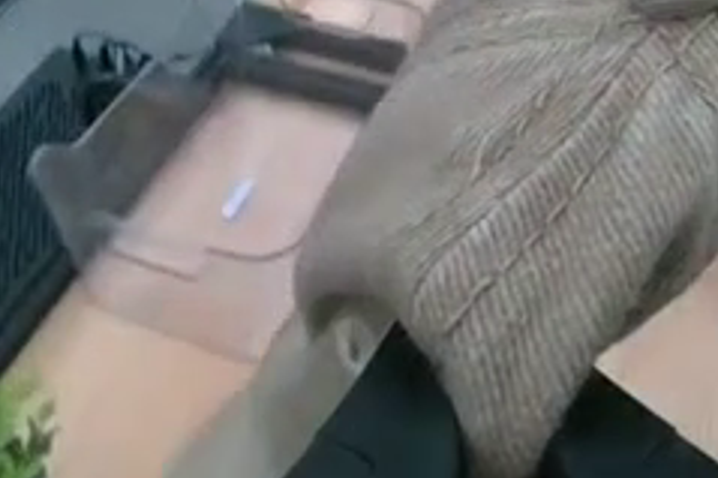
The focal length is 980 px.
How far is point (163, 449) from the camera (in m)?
0.537
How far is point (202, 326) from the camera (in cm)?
58.5
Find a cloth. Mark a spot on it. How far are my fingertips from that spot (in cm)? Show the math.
Where the fingertips would meet: at (452, 342), depth: about 11.0 cm
Cloth: at (572, 142), depth: about 7.8 cm
Forward = object depth - fingertip depth = 7.8 - 11.0 = -3.2 cm
Right of the fingertips: about 0.7 cm
Down from the fingertips: about -2.1 cm
Straight-line distance = sqrt(forward^2 + right^2 + down^2) = sqrt((-3.2)^2 + 0.7^2 + (-2.1)^2) = 3.9 cm
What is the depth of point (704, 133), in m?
0.078
